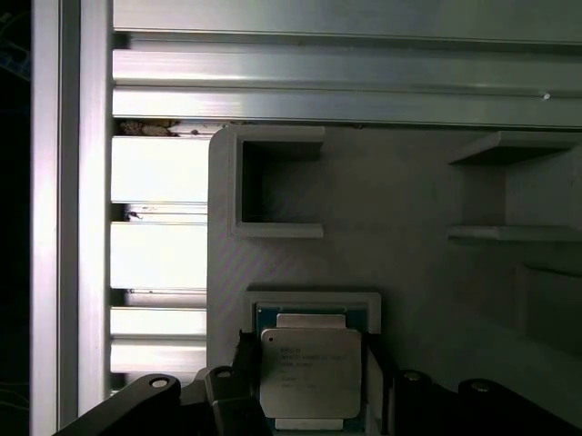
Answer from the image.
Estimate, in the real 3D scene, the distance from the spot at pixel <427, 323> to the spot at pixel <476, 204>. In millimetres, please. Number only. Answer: 58
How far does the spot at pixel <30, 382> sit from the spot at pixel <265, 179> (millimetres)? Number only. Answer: 145
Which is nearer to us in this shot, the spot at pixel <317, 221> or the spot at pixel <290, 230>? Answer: spot at pixel <290, 230>
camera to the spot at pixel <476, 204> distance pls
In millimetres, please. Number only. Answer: 162
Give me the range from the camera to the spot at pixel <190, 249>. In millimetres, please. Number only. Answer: 168
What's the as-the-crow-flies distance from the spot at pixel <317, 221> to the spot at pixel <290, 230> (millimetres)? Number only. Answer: 40
